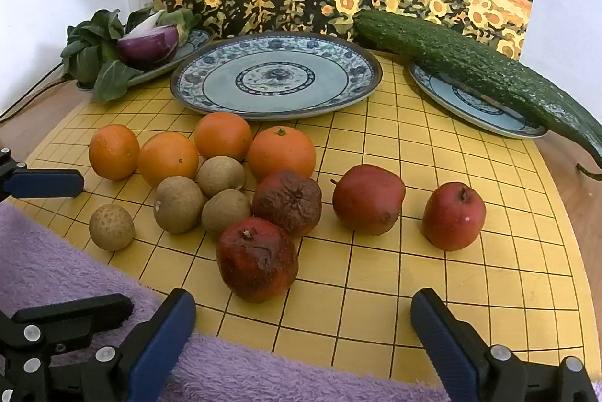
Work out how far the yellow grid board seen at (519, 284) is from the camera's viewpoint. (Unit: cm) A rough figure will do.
12 cm from the camera.
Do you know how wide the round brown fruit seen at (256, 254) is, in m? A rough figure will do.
Looks like 0.03 m.
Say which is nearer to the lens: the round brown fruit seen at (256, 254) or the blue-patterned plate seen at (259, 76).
The round brown fruit is the nearer one.
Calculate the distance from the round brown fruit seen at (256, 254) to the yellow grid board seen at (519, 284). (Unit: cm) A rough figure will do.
Looks like 13 cm.
